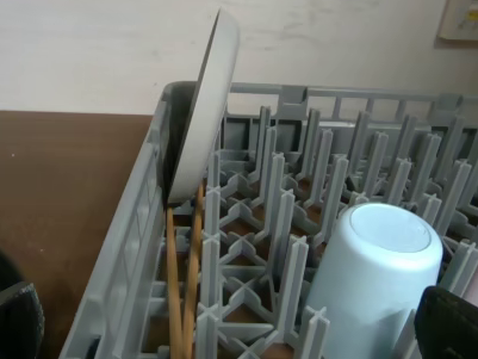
Is the light blue cup to the gripper's left or to its right? Tell me briefly.

Relative to my fingers, the light blue cup is on my right.

Along the line the hand is pointing, how far ahead of the fingertips does the light blue cup lie? Tell me briefly.

To be level with the light blue cup, the gripper must still advance 9.1 centimetres.

